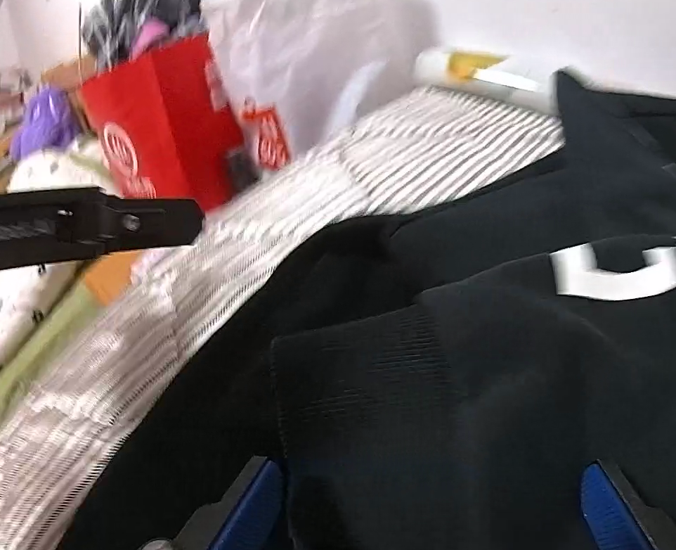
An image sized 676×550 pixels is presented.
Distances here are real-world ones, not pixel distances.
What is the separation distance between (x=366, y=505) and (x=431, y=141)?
0.256 meters

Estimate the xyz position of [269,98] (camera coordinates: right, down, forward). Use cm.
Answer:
(-7.6, -18.2, 42.5)

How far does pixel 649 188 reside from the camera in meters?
0.173

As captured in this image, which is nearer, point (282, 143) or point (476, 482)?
point (476, 482)

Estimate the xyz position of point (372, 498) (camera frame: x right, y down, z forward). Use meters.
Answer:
(0.008, 0.060, 0.108)

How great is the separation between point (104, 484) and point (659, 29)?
443 mm

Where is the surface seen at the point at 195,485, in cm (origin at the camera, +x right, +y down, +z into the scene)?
(-5.3, 6.9, 13.4)

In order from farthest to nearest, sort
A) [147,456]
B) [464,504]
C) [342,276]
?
[342,276], [147,456], [464,504]

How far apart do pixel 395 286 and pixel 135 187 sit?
0.530 metres

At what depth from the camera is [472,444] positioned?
103mm

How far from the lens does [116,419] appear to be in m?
0.166

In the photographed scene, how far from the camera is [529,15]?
31.7 cm

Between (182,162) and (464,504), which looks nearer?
(464,504)

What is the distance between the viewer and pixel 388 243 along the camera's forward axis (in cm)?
19.4

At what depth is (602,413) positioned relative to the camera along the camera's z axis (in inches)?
3.86

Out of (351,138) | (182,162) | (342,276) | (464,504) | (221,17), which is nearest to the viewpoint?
(464,504)

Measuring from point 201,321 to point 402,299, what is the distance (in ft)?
0.311

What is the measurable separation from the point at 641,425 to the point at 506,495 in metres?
0.043

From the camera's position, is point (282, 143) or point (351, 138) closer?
point (351, 138)

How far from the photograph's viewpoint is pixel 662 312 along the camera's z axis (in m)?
0.112

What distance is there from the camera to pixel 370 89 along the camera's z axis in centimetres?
41.5

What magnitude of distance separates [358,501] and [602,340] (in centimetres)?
8.4

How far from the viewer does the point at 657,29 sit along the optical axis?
23.8cm
